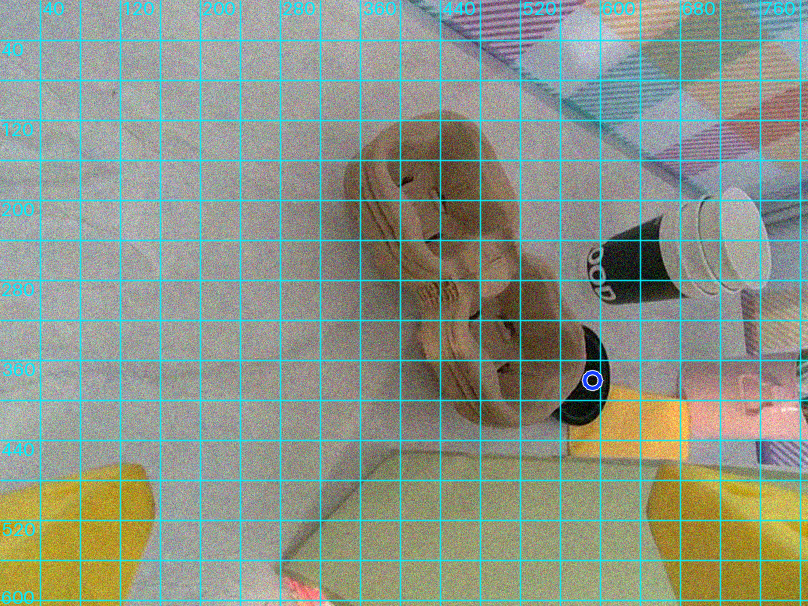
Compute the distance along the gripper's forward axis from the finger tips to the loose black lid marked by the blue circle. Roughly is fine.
31 cm
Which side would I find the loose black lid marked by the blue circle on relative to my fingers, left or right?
right
